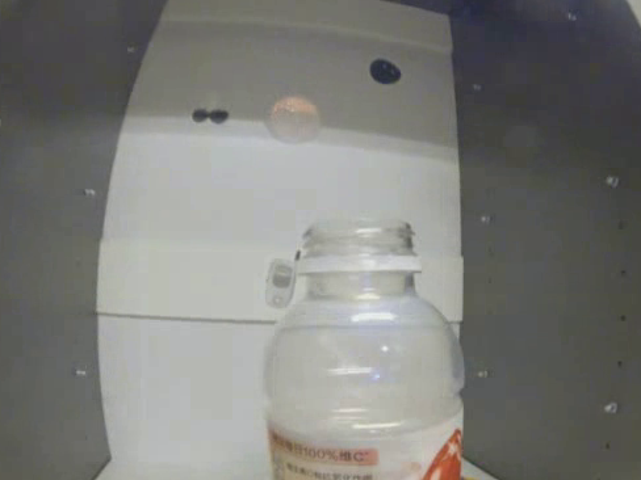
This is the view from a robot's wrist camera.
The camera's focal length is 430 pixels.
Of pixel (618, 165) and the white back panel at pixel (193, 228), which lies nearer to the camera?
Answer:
Pixel (618, 165), it seems.
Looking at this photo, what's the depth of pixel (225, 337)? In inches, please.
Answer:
About 14.4 in.
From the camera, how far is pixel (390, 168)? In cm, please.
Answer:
It's 43.2 cm away.
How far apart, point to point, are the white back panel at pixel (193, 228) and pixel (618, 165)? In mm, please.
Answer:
350 mm or so.
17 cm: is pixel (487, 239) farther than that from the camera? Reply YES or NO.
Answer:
YES
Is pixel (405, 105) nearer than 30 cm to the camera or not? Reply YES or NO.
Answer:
NO
